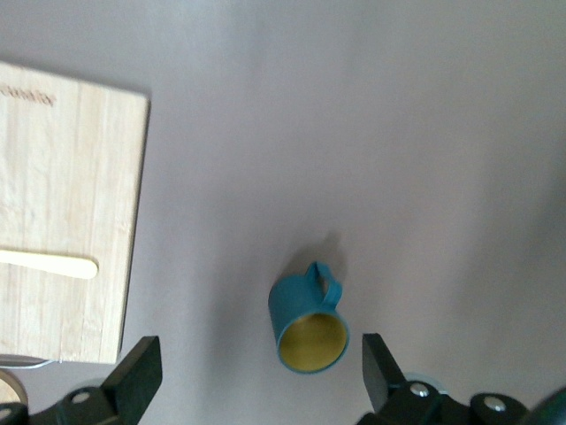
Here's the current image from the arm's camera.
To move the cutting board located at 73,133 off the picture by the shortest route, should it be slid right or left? Left.
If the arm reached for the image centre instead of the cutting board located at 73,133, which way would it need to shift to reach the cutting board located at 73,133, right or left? Left.
